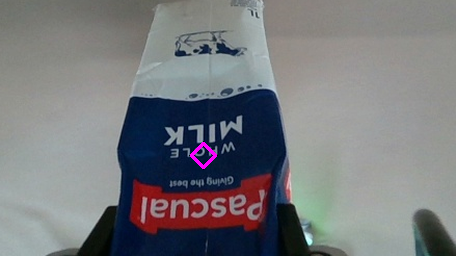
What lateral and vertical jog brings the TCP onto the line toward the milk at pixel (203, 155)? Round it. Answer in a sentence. The end effector points straight at the milk at pixel (203, 155) after shifting 0 cm right and 3 cm up.
